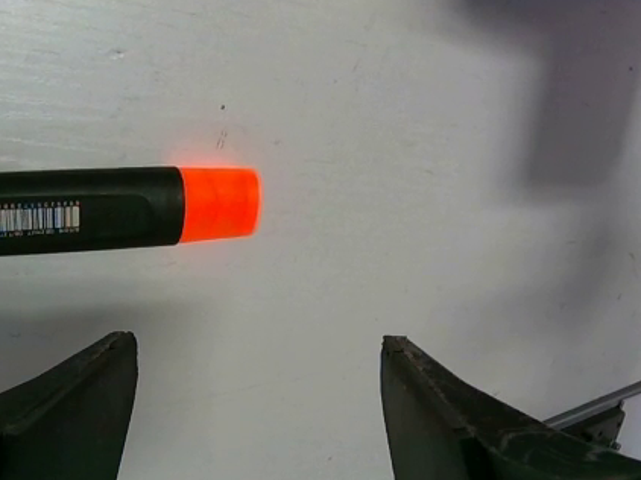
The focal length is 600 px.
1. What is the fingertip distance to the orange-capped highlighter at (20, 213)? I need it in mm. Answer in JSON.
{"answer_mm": 82}
